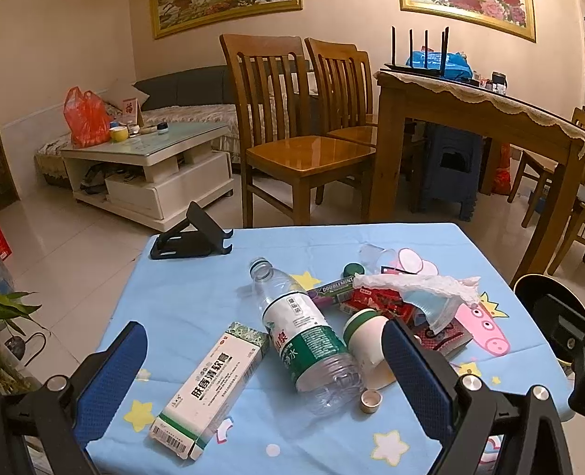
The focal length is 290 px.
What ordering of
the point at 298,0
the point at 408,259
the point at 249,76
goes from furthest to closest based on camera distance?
the point at 298,0 > the point at 249,76 > the point at 408,259

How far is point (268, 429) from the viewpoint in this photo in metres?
0.234

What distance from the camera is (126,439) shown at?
0.664 ft

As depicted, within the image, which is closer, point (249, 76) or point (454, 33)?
point (249, 76)

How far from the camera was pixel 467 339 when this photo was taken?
11.44 inches

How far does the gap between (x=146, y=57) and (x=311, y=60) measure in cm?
276.4

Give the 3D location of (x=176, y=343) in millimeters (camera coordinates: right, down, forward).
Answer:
(-142, 133, 319)

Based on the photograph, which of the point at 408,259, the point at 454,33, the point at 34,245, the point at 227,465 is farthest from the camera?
the point at 454,33

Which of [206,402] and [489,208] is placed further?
[489,208]

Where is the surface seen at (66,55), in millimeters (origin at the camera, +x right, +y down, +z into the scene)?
(-2397, -2045, 1917)

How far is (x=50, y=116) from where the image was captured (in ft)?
6.614

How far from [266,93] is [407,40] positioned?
1.575m

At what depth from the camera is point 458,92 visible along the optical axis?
71.6 cm

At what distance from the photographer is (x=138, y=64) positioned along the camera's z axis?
2802mm

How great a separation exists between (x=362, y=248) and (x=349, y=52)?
4.748ft

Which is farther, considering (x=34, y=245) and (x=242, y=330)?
(x=34, y=245)

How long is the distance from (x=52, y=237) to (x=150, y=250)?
1575 millimetres

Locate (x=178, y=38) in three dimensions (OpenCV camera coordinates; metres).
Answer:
(-1.207, -2.259, 2.458)

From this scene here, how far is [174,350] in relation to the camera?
309mm

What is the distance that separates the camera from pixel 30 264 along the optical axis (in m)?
1.151

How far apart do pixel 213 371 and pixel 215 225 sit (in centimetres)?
30.1

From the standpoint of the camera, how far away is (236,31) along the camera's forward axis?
2.242 metres

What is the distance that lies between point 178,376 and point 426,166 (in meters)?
1.574
